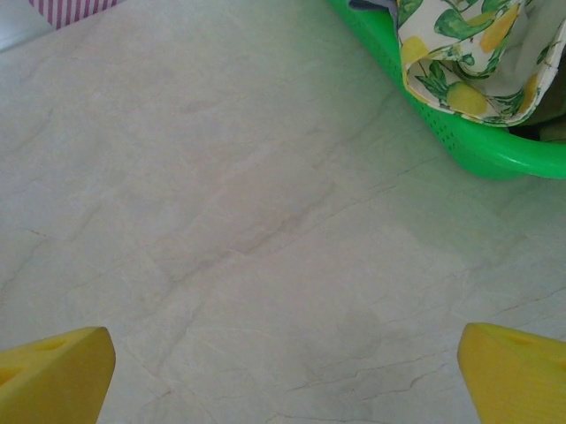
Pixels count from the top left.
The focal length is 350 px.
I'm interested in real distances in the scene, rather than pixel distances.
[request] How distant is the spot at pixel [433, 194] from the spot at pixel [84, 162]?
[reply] 32.0 centimetres.
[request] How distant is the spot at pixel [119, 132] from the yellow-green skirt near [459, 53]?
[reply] 30.5 centimetres.
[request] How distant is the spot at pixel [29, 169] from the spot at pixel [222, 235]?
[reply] 22.9 centimetres.
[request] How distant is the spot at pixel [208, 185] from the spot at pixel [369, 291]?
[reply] 16.0 centimetres.
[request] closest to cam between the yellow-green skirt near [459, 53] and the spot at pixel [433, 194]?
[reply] The yellow-green skirt near [459, 53].
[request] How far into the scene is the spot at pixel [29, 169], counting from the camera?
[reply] 35.3 centimetres.
